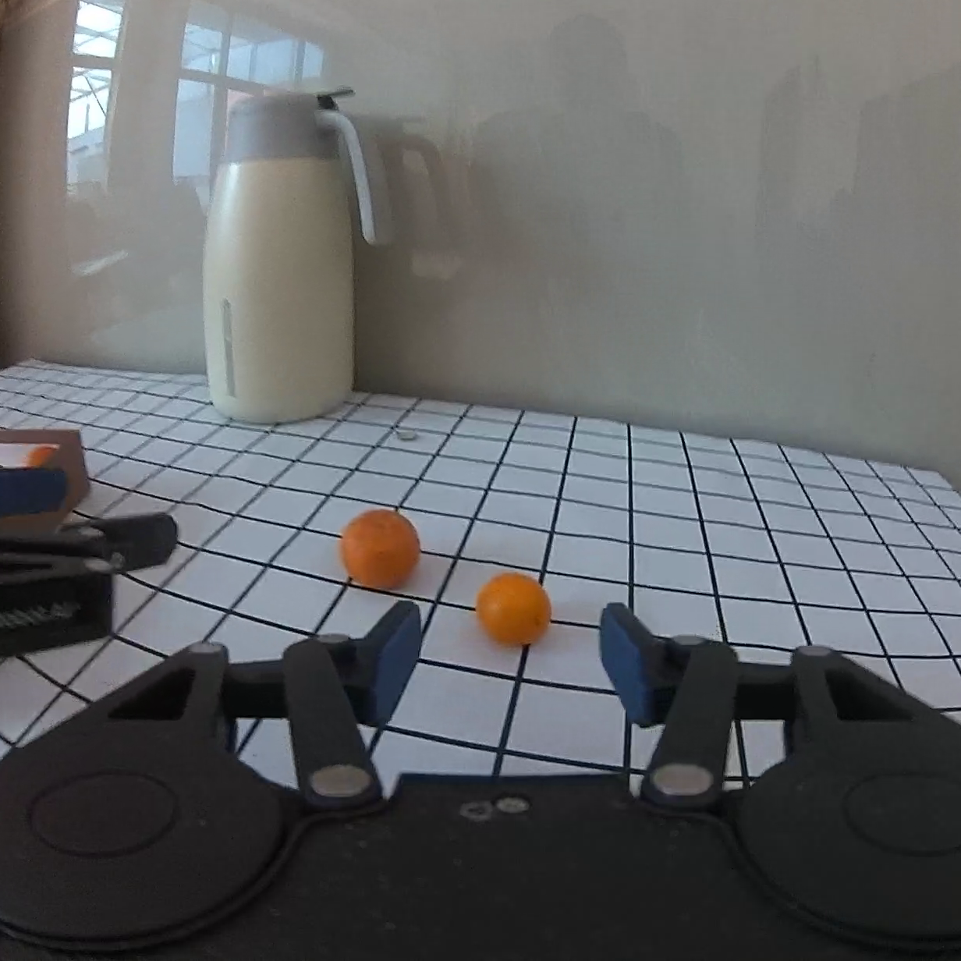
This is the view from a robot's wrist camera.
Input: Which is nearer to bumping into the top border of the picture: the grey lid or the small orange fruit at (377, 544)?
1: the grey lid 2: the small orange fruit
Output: 1
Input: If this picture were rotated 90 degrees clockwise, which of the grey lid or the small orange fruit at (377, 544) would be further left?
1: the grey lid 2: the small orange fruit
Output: 2
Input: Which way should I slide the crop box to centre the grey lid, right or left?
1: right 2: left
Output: 2
